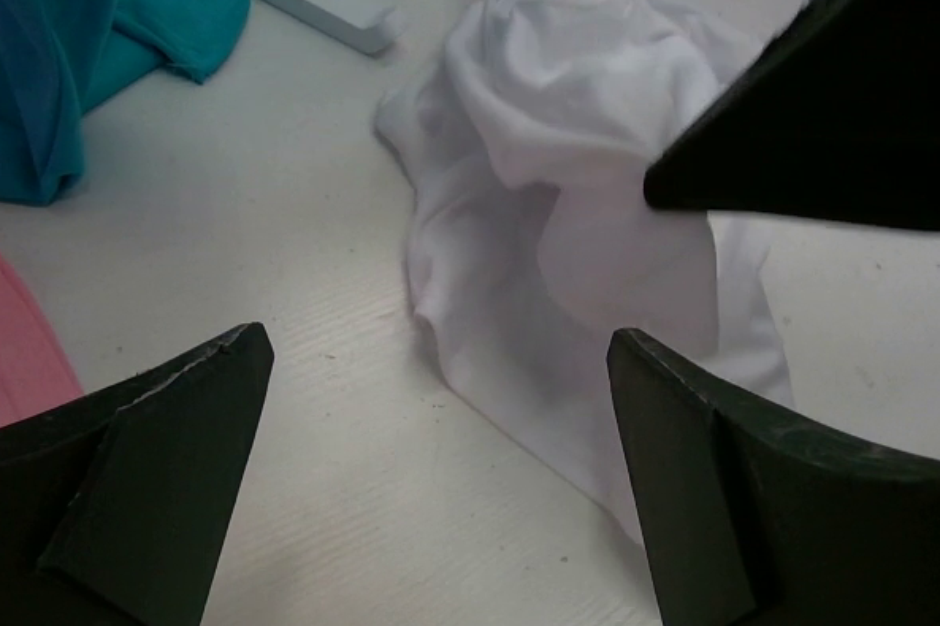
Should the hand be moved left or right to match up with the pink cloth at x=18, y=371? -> From what I can see, left.
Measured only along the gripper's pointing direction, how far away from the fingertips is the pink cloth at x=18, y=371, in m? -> Looks like 0.050 m.
